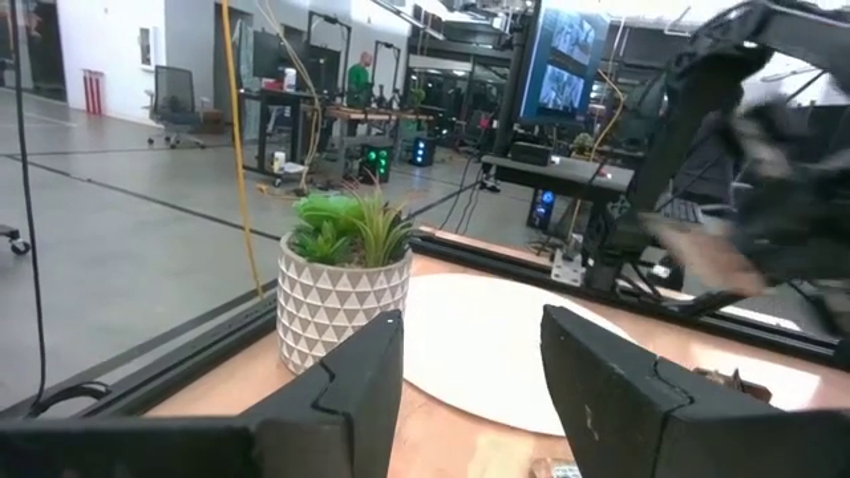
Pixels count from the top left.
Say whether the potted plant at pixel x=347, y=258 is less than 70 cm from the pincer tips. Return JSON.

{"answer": true}

